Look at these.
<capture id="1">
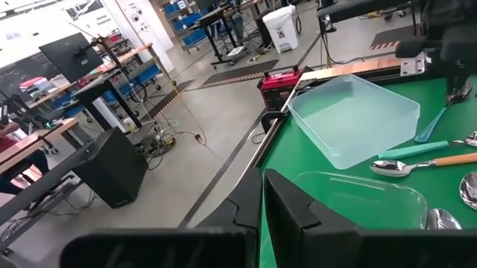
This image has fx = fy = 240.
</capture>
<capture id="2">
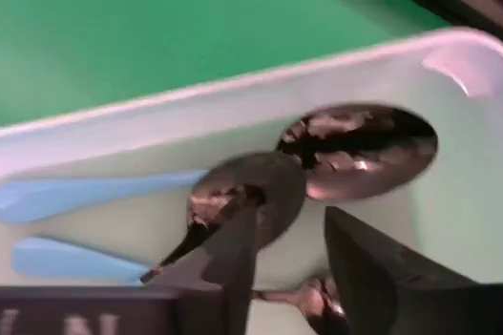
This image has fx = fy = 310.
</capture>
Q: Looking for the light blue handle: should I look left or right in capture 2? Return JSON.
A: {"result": "left"}
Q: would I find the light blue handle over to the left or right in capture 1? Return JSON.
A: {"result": "right"}
